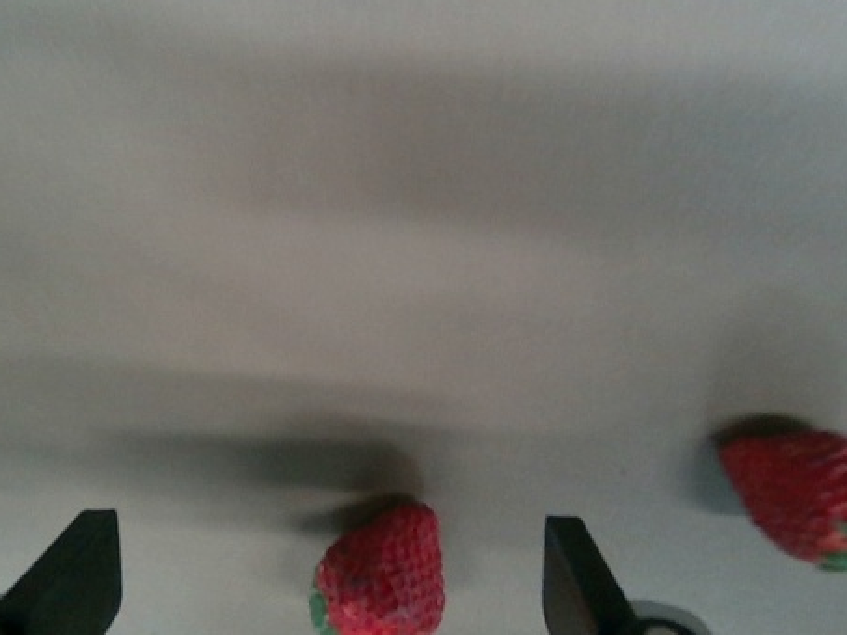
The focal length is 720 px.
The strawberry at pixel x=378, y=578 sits seven inches from the camera.
